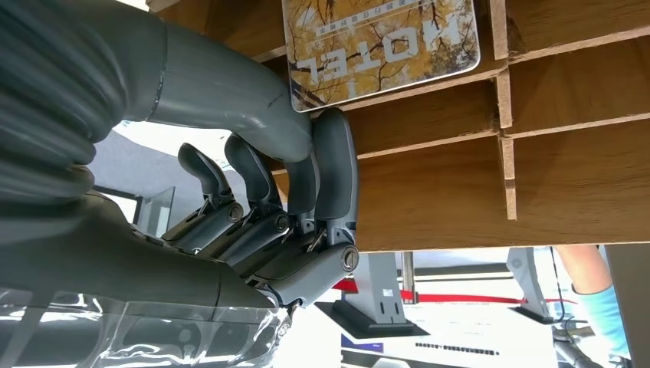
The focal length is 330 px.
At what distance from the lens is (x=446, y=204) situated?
189 millimetres

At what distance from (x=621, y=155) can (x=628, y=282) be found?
12.4 cm

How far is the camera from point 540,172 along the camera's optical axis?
16.8cm

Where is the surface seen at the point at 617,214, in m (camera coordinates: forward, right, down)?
(0.148, 0.133, 0.012)

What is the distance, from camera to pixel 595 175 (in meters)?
0.156

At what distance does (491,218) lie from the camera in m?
0.175

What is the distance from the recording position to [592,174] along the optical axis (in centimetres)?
15.7

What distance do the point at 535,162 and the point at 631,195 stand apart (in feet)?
0.133

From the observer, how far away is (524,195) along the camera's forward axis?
0.169 metres

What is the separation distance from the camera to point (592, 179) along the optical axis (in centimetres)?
15.6

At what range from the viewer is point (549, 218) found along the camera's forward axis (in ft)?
0.528

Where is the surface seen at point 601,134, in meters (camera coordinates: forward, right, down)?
(0.160, 0.135, -0.026)

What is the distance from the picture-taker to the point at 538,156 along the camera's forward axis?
170 mm

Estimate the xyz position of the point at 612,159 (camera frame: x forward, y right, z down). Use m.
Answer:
(0.154, 0.137, -0.013)
